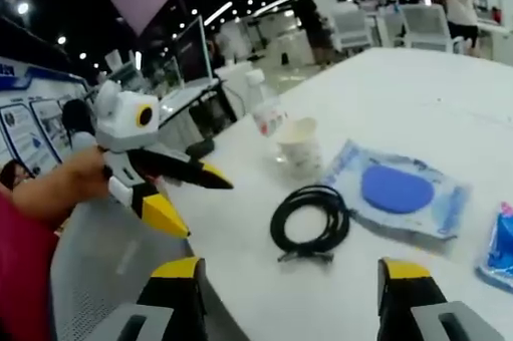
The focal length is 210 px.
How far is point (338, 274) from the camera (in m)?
0.211
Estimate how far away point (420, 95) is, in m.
0.450
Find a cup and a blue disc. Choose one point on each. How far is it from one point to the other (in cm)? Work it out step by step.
Cup: at (295, 136), depth ≈ 32.0 cm
Blue disc: at (396, 192), depth ≈ 25.4 cm
Difference in the image plane ≈ 15.2 cm
Depth difference = 32.0 − 25.4 = 6.6 cm
Distance = √(difference in the image plane² + depth difference²) = √(15.2² + 6.6²) = 16.6 cm
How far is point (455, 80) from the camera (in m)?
0.461
